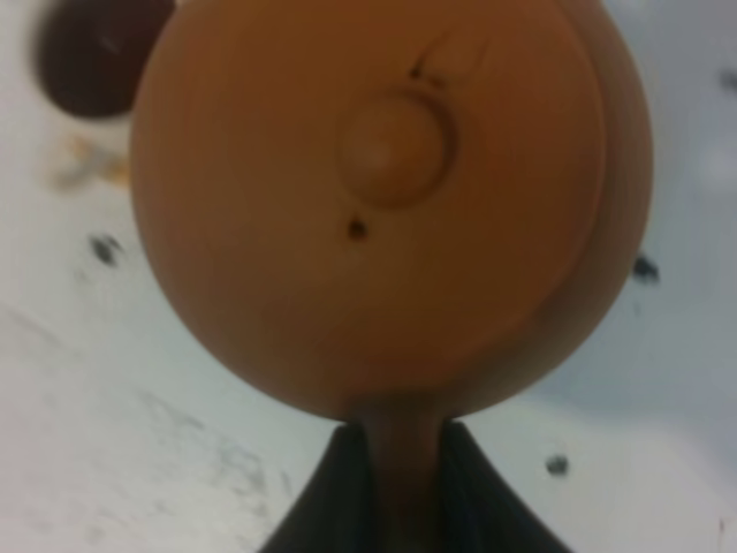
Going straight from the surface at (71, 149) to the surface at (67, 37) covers four centimetres.
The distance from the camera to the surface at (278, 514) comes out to twenty-three centimetres.
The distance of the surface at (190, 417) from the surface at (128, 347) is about three centimetres.
